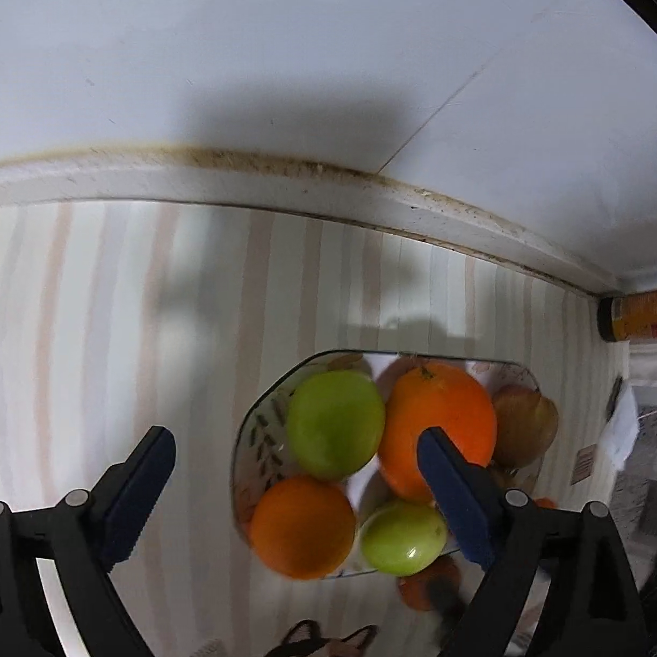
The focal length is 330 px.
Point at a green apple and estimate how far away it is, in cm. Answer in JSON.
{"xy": [335, 421], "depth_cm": 15.3}
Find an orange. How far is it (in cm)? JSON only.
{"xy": [302, 525], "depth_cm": 14.1}
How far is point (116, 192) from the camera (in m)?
0.190
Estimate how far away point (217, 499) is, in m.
0.195
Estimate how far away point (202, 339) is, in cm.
20.0
